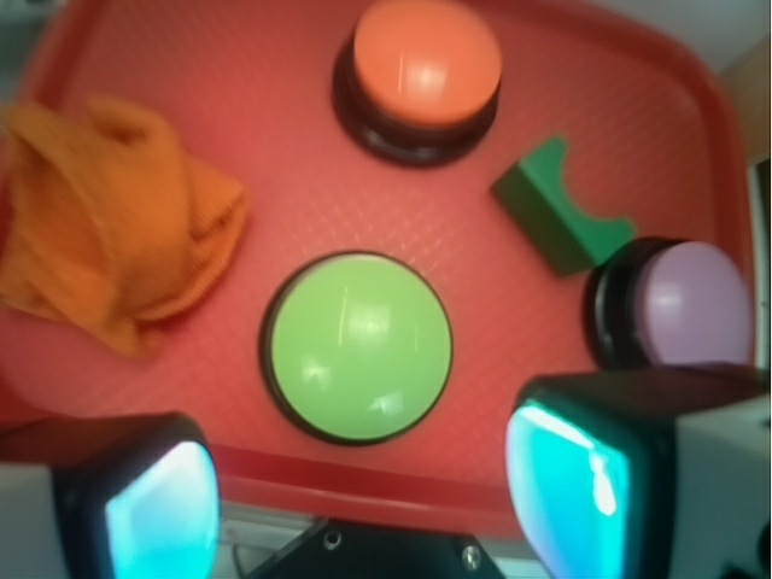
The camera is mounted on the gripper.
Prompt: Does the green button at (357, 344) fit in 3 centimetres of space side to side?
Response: No

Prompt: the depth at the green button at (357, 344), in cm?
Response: Approx. 15.0 centimetres

